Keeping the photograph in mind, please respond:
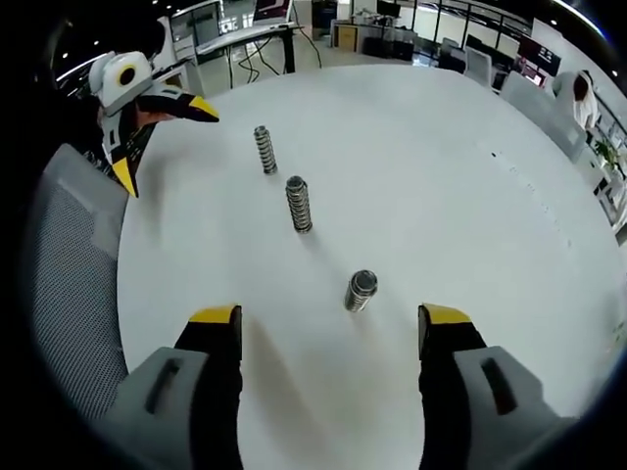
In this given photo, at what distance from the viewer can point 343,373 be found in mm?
117

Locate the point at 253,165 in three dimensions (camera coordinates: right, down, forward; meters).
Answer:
(-0.087, -0.075, 0.248)

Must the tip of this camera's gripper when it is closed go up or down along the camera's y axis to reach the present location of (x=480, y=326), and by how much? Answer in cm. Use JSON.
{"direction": "down", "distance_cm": 2.8}

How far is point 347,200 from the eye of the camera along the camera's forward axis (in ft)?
0.692

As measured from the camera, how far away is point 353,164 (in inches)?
9.64

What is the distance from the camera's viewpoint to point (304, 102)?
36.0 cm

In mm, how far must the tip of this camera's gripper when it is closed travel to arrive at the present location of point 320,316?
20

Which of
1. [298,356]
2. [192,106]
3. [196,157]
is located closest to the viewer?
[298,356]

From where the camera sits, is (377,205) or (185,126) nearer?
(377,205)

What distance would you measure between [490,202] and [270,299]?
0.288m

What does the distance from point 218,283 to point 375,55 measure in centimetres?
472.5

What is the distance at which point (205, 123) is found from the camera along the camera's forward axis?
340 mm

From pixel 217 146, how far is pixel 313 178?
179mm

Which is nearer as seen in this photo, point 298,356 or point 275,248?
point 298,356

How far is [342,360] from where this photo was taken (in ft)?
0.403

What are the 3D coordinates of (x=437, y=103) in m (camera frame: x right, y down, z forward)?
(0.286, -0.299, 0.387)

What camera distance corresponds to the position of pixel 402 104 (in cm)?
36.3

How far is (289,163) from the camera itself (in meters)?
0.248

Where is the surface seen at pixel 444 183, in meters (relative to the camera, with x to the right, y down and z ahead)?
(0.157, -0.053, 0.228)

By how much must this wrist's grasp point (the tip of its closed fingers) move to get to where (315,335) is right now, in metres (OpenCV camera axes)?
(-0.008, 0.018, 0.009)

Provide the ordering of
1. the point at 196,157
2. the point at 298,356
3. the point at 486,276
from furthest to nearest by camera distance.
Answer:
1. the point at 196,157
2. the point at 486,276
3. the point at 298,356

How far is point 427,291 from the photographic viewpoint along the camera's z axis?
15.1cm

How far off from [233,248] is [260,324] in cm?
7.5

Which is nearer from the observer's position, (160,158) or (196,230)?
(196,230)

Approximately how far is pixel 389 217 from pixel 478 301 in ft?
0.402

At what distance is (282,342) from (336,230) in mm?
107

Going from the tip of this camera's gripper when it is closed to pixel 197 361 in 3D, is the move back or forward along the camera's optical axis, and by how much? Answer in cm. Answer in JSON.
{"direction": "back", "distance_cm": 7.5}
